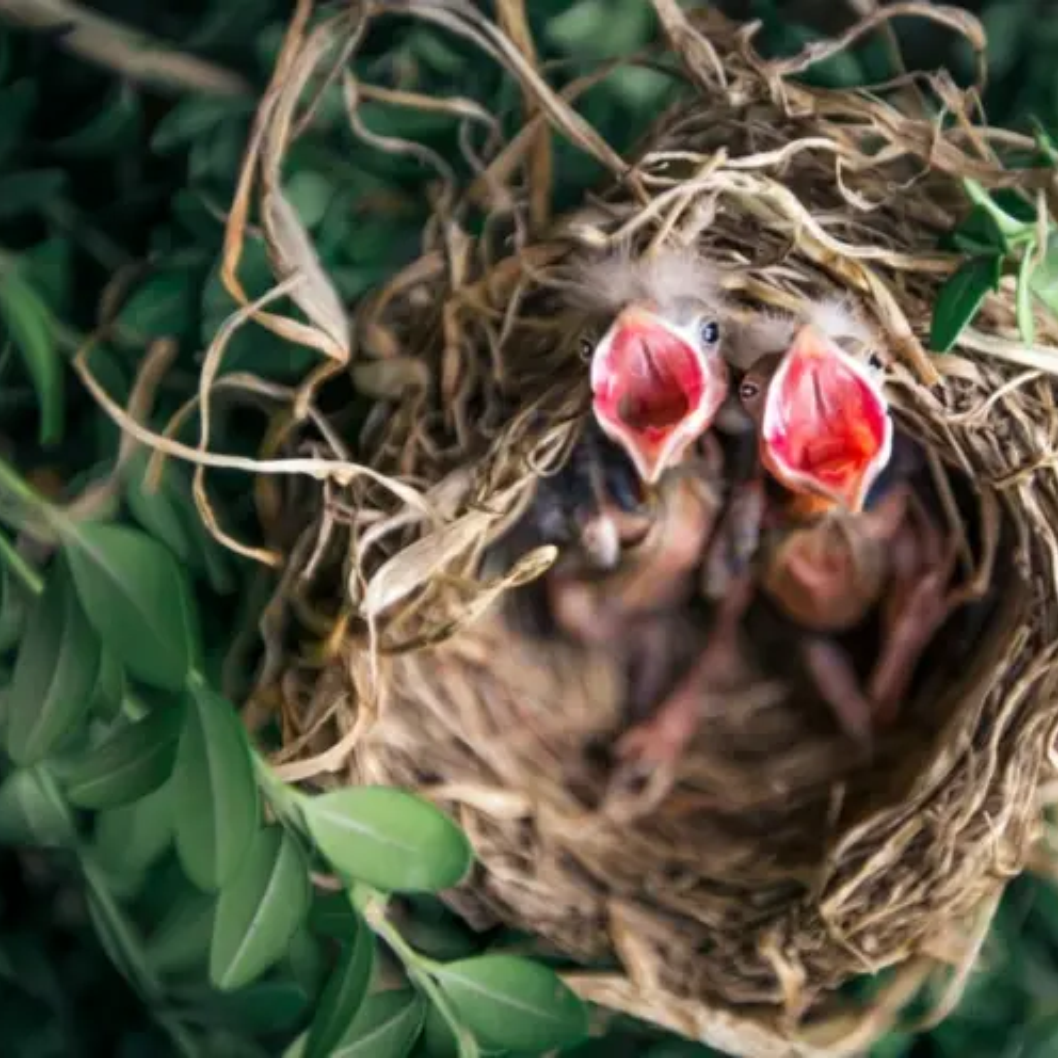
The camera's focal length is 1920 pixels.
Operator: how far between the spot at (x=143, y=771) and the spot at (x=408, y=365)
I need it in cm. Roughly is fine. Just the number.
Robot: 6
Operator: Find the distance between the small oval leaf at (x=214, y=792) and the camera. I need it in cm. Roughly is fine. Just the number.
Robot: 20
Operator: How far does the camera sit from the spot at (x=472, y=306)? I need it in cm. Roughly is fine. Just the number.
Robot: 24
Operator: Okay, the spot at (x=143, y=771) versus the spot at (x=408, y=365): which one's closer to the camera?
Robot: spot at (x=143, y=771)
Operator: What's the distance to the spot at (x=442, y=404) from the camera position? I need it in cm. Roughly is fine. Just the number.
Robot: 24
Operator: Please estimate how far the spot at (x=472, y=306) lies from the small oval leaf at (x=214, y=792). I need it in cm. Roughly is fine. Just the number.
Robot: 7
